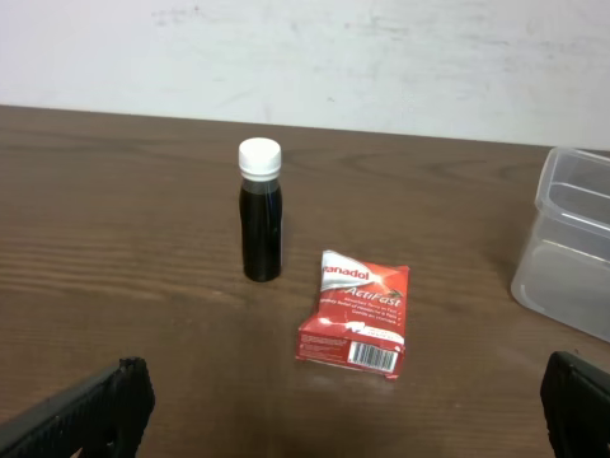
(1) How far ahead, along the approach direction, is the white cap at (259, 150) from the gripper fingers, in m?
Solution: ~0.213 m
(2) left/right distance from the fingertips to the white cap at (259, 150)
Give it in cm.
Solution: Left: 5.3 cm
